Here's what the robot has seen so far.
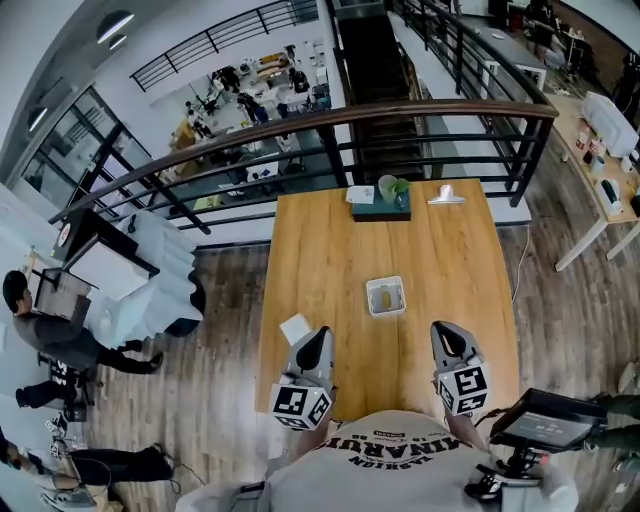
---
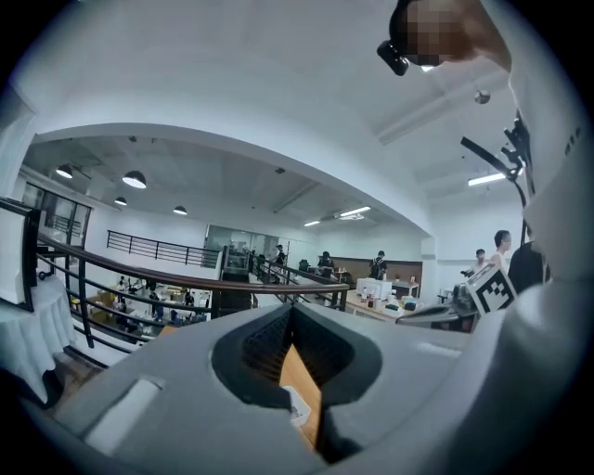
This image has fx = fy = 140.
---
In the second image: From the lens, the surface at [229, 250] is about six hundred one centimetres away.
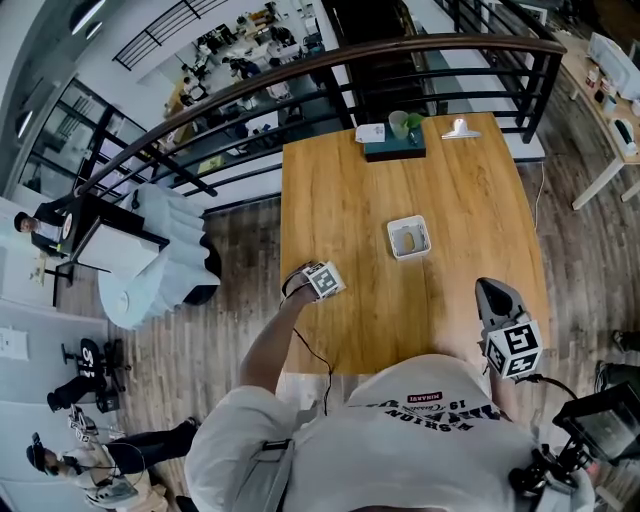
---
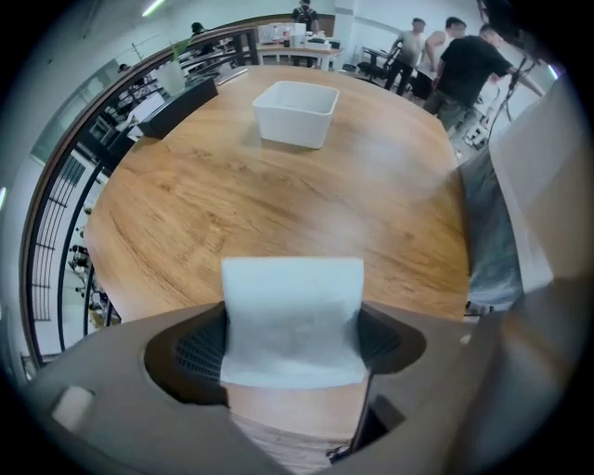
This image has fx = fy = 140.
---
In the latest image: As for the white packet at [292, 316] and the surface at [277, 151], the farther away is the surface at [277, 151].
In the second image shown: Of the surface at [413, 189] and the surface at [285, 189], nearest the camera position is the surface at [413, 189].
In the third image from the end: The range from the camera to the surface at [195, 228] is five hundred thirty-two centimetres.
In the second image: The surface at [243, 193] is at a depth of five hundred thirty-six centimetres.
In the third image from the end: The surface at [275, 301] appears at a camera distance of three hundred twenty-six centimetres.
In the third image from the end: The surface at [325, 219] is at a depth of five hundred forty-seven centimetres.
